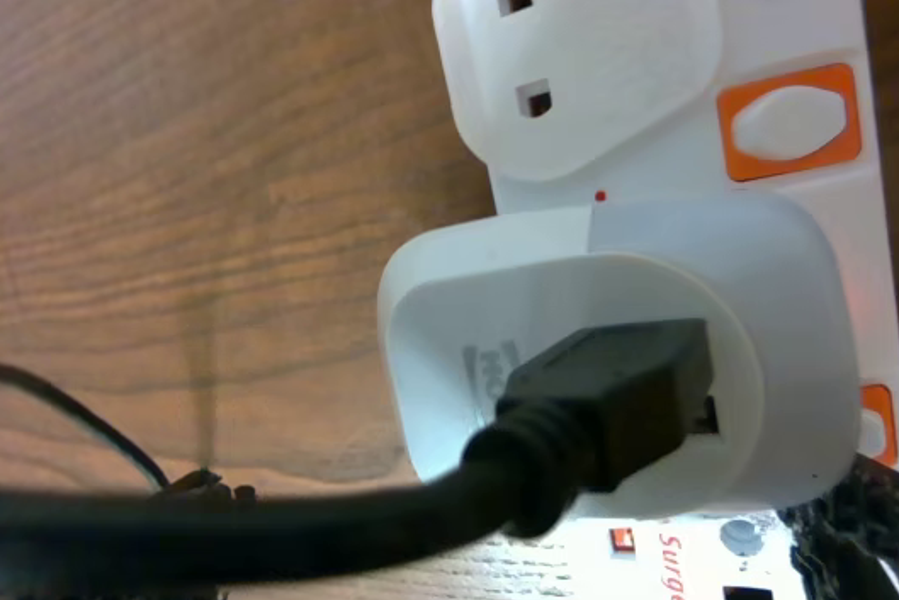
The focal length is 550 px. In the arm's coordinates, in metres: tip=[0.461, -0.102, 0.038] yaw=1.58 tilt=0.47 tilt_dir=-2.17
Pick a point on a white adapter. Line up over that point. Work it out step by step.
White adapter: at (498, 283)
Where the gripper would land: (557, 407)
Error right in the picture ≈ 0.007 m (measured in the arm's xy plane; from this camera angle, the point appears left of the landing spot)
Error up in the picture ≈ 0.040 m
Picture right, in the arm's axes = (cos(yaw), sin(yaw)) = (cos(1.58), sin(1.58)) = (-0.009, 1.000)
Picture up, in the arm's axes = (-sin(yaw), cos(yaw)) = (-1.000, -0.009)
Move = error right × picture right + error up × picture up = 0.007 × (-0.009, 1.000) + 0.040 × (-1.000, -0.009) = (-0.040, 0.007) m
New position = tip + move = (0.461, -0.102) + (-0.040, 0.007) = (0.421, -0.095) m
Length of the move = √((-0.040)² + 0.007²) = 0.041 m
Lined up already (within 0.02 m)? 0.041 ≥ 0.02, so no
